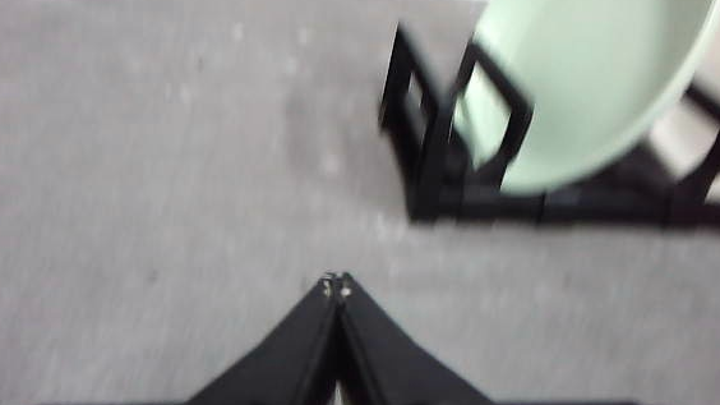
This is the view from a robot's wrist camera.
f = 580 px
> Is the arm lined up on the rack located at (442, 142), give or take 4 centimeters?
No
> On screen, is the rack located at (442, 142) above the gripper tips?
Yes
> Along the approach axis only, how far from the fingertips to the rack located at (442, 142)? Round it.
19 centimeters
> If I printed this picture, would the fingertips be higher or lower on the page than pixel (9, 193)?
Lower
